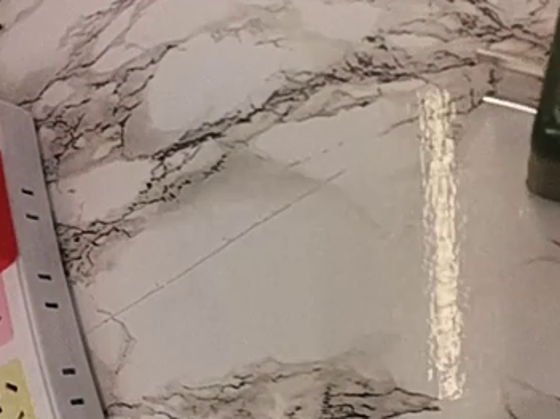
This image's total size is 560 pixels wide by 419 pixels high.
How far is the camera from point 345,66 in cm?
20.1

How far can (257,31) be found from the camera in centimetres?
22.0

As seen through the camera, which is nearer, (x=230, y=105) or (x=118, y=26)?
(x=230, y=105)

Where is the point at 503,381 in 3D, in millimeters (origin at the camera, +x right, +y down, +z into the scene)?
(71, 54, 159)

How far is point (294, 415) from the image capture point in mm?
183

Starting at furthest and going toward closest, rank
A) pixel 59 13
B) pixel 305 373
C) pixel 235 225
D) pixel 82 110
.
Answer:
pixel 59 13 > pixel 82 110 > pixel 235 225 > pixel 305 373

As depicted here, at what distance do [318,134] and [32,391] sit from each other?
0.488 feet

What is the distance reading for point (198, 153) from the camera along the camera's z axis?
0.219 metres

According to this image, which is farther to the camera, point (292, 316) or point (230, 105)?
point (230, 105)

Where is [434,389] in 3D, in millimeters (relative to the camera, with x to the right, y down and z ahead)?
(50, 58, 167)

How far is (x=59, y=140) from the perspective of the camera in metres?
0.254

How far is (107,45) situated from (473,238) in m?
0.191

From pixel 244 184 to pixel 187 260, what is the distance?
37 mm

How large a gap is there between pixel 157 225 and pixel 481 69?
0.138 metres

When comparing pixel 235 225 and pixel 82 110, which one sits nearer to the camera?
pixel 235 225

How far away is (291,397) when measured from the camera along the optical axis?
185mm

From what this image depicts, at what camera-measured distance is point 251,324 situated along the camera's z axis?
0.644 feet

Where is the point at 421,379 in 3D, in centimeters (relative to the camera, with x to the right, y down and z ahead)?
(4.6, 5.5, 16.9)

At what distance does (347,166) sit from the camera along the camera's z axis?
0.194 metres

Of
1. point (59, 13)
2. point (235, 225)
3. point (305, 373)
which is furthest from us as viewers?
point (59, 13)

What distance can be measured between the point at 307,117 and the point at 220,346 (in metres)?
0.091

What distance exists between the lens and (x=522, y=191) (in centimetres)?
16.8
